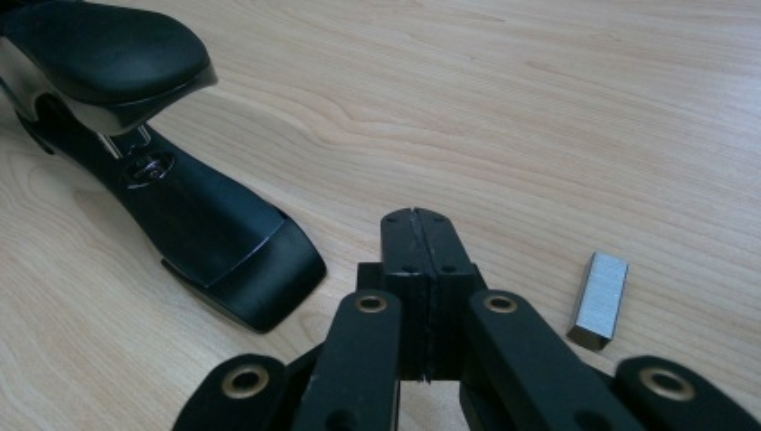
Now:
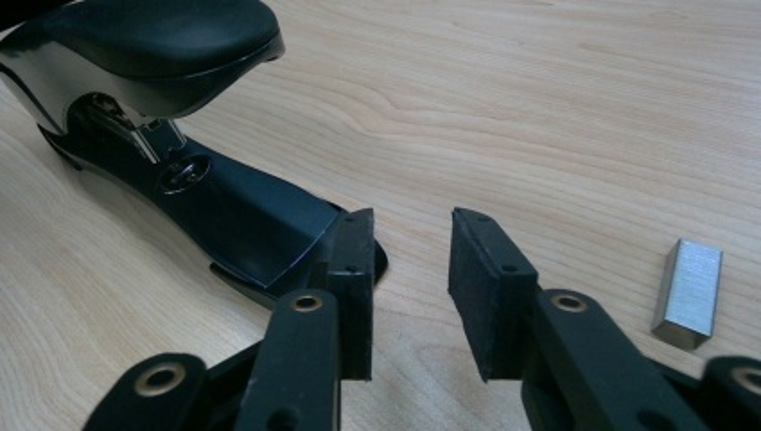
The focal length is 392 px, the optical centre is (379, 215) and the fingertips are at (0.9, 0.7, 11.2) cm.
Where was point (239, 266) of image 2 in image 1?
[185, 264]
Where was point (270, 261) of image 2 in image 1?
[215, 262]
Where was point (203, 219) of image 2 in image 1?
[160, 217]
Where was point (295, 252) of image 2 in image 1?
[240, 255]
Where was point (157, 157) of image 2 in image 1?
[119, 152]
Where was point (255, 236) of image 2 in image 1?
[206, 237]
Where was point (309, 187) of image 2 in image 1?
[263, 195]
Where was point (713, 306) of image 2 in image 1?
[616, 312]
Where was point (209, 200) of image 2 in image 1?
[168, 197]
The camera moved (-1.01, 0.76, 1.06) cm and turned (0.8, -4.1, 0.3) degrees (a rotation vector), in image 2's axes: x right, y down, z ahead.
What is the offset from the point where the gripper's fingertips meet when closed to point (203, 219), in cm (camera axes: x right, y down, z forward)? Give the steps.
Match in image 1: (160, 217)
Lens distortion: small
Corrected for the turn = (160, 217) rotated by (-0.8, 4.1, -0.3) degrees = (195, 223)
Disparity in x = 195 - 203 = -8 px, too small to triangulate
Estimated depth ≈ 16.6 cm
Right of the camera = (x - centre x) · depth / focal length = (203 - 379) · 16.6 / 392 = -7.5 cm
Down from the camera = (y - centre y) · depth / focal length = (219 - 215) · 16.6 / 392 = 0.2 cm
From the fingertips = (right, down, depth) - fingertips = (-7.5, 0.2, 16.6) - (0.9, 0.7, 11.2) = (-8.4, -0.5, 5.4) cm
Would closing now pinch that exact spot? no
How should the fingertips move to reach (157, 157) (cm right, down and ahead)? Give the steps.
Match in image 1: (119, 152)
Lens distortion: small
Corrected for the turn = (119, 152) rotated by (-0.8, 4.1, -0.3) degrees = (158, 161)
Disparity in y = 161 - 157 = 4 px, too small to triangulate
Estimated depth ≈ 17.3 cm
Right of the camera = (x - centre x) · depth / focal length = (157 - 379) · 17.3 / 392 = -9.8 cm
Down from the camera = (y - centre y) · depth / focal length = (157 - 215) · 17.3 / 392 = -2.6 cm
From the fingertips = (right, down, depth) - fingertips = (-9.8, -2.6, 17.3) - (0.9, 0.7, 11.2) = (-10.7, -3.3, 6.1) cm
Would closing now pinch that exact spot? no
